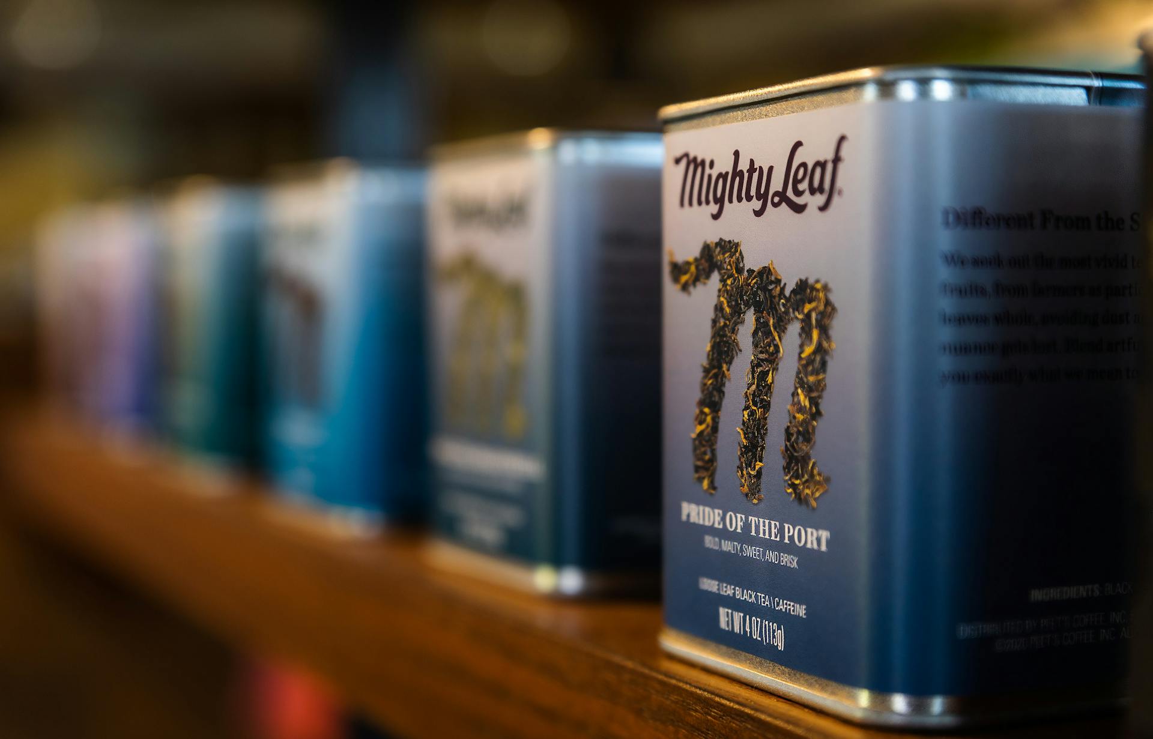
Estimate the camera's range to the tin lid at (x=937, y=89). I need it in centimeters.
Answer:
33.9 cm
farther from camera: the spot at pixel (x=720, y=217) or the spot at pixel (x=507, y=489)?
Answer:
The spot at pixel (x=507, y=489)
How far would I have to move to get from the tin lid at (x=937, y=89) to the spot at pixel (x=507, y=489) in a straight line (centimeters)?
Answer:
19.1 cm
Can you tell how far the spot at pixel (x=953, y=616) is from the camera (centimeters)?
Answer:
34.2 cm
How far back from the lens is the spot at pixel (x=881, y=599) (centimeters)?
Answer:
34.2 cm
